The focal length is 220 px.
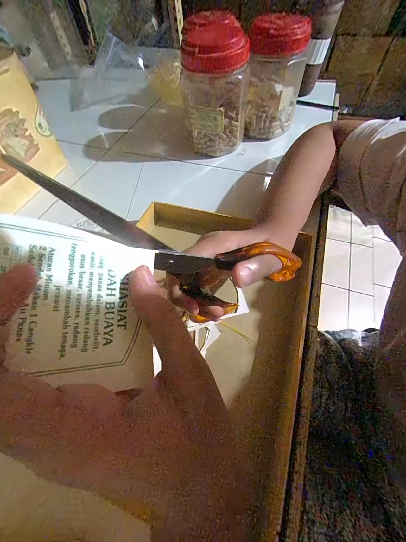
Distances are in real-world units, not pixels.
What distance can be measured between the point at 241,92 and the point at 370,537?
1.991 feet

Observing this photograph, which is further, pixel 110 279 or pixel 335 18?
pixel 335 18

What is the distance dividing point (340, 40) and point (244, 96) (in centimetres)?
24.5

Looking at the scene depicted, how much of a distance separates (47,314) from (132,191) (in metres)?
0.419

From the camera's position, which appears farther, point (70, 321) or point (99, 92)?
point (99, 92)

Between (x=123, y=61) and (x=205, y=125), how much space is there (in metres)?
0.408

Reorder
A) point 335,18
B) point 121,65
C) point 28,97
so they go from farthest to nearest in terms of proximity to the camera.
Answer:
point 121,65 → point 335,18 → point 28,97

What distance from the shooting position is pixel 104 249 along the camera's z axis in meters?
0.104

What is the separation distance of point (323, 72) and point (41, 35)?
783 mm

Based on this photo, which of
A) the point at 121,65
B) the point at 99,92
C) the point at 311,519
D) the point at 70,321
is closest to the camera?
the point at 70,321

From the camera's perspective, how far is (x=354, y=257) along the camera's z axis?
1.095 metres

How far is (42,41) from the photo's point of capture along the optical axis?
655 mm

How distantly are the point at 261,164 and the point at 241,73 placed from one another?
0.126 metres

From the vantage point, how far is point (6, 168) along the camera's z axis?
12.55 inches

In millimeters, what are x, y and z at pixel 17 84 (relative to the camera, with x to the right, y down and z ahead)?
(-252, -253, 304)

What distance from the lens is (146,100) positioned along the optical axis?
60.8 cm

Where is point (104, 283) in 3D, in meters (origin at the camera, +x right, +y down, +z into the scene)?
(-0.045, 0.006, 0.102)

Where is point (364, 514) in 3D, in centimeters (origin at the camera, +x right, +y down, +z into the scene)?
(19.5, 29.4, 27.0)

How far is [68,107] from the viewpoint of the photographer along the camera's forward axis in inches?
27.23

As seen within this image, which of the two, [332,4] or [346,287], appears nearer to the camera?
[332,4]

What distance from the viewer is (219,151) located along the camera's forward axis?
394 millimetres

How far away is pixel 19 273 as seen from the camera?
0.275ft

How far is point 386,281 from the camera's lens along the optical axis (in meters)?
1.026
